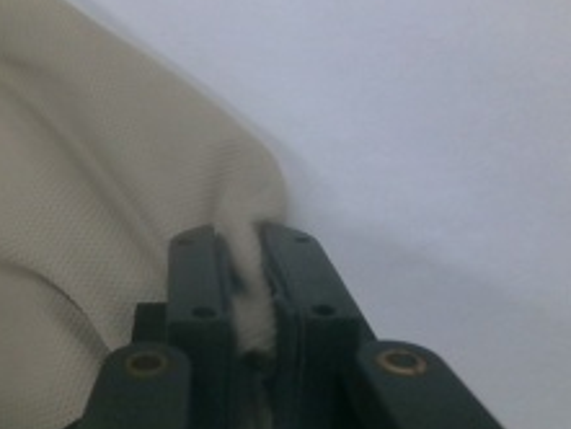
What is the depth value of the surface at <9, 363>? Round it.
9 centimeters
Estimate the real-world distance between the surface at <244, 360> and the surface at <102, 295>. Round it.
3 centimeters
Which is closest to the camera between the surface at <102, 295> and the surface at <73, 156>?
the surface at <102, 295>
Could you estimate how far the surface at <272, 313> is from the camera? Round it.
8 centimeters
Quick one: depth of the surface at <244, 360>? Round it.
8 centimeters
Find the depth of the surface at <55, 182>. Round it.
11 centimeters
Compute the depth of the surface at <21, 249> in camera coordinates. Round it.
10 centimeters
What distance separates the surface at <21, 249> from the surface at <272, 313>? Round it.
5 centimeters
